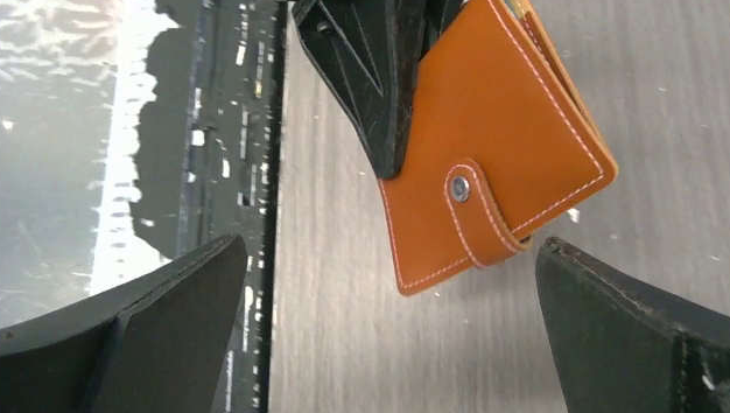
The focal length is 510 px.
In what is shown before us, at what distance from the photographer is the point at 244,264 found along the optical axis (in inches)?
6.14

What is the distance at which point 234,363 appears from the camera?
1.097ft

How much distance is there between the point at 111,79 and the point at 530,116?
0.355 metres

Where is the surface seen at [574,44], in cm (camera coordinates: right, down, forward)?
(13.7, -10.6, 31.8)

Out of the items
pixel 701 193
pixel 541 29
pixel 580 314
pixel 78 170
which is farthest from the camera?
pixel 78 170

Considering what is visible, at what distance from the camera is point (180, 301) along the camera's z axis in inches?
4.32

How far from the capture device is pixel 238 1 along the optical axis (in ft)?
1.267

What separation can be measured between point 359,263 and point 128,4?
11.16 inches

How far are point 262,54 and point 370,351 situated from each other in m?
0.224

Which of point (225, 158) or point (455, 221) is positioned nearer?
point (455, 221)

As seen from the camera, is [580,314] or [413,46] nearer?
[580,314]

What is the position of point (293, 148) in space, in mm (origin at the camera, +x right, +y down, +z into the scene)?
(-49, -40, 354)

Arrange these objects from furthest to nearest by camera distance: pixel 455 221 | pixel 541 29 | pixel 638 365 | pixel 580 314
pixel 455 221 → pixel 541 29 → pixel 580 314 → pixel 638 365

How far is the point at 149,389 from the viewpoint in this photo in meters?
0.098

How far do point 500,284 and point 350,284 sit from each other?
9.4 centimetres

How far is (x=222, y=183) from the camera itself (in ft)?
1.185

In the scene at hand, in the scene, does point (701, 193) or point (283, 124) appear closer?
point (701, 193)

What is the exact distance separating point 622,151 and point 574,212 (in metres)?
0.049

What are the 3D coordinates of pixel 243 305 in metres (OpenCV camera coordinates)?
(-0.080, 0.065, 0.341)

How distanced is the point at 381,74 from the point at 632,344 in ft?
0.475

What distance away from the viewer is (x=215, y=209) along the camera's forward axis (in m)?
0.359

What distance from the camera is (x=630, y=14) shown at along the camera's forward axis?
31.2 cm

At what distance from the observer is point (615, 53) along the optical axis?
31.0cm
